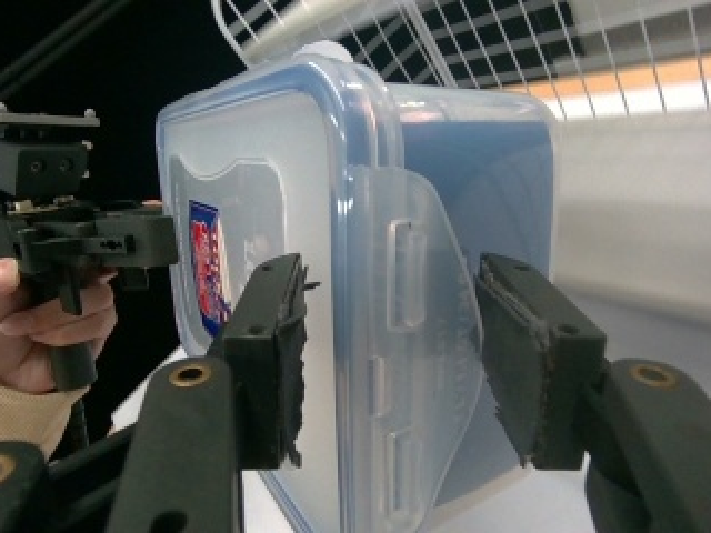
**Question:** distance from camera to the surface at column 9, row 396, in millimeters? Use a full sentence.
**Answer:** From where the picture was taken, the surface at column 9, row 396 is about 273 mm away.

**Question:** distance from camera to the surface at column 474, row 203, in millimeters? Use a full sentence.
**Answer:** From where the picture was taken, the surface at column 474, row 203 is about 108 mm away.

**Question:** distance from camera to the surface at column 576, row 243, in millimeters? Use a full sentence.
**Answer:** From where the picture was taken, the surface at column 576, row 243 is about 301 mm away.

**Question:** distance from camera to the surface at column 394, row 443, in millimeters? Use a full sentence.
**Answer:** From where the picture was taken, the surface at column 394, row 443 is about 101 mm away.

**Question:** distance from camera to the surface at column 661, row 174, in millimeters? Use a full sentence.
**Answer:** From where the picture was taken, the surface at column 661, row 174 is about 300 mm away.

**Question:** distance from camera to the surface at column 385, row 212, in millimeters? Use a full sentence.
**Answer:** From where the picture was taken, the surface at column 385, row 212 is about 92 mm away.

